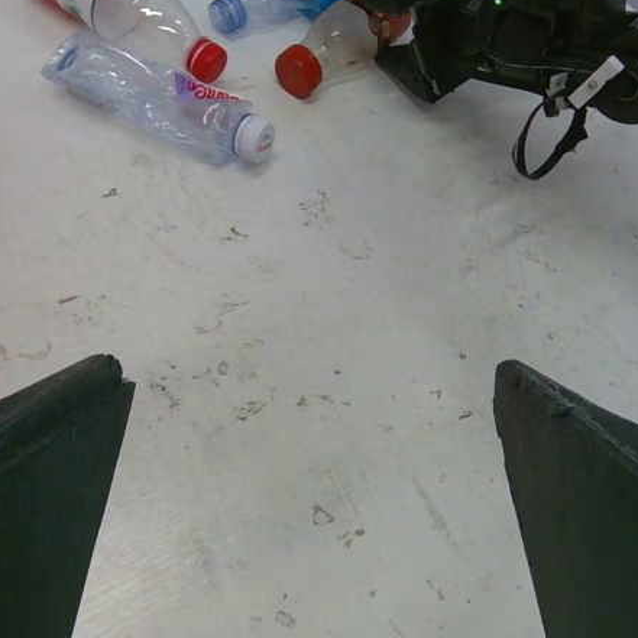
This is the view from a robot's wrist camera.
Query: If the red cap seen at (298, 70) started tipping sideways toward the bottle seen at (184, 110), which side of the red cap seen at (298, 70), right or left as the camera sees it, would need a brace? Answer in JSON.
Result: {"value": "left"}
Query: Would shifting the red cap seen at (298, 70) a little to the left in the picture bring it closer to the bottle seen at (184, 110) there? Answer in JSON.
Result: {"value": "yes"}
